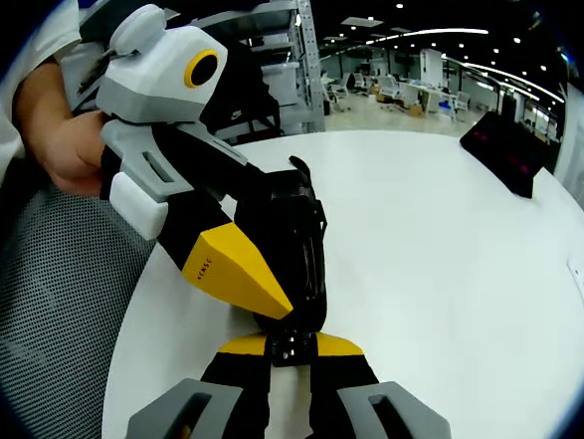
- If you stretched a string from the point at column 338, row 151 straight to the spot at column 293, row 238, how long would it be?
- approx. 302 mm
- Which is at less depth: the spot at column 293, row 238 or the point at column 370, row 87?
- the spot at column 293, row 238
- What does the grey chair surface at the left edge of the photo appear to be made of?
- It appears to be made of woven mesh fabric.
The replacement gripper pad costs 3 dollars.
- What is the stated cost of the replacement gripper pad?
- 3 dollars
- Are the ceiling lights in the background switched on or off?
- The ceiling lights are switched on.
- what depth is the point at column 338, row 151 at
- approx. 368 mm
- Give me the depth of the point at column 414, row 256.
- approx. 170 mm
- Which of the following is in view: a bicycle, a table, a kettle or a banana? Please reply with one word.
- Table
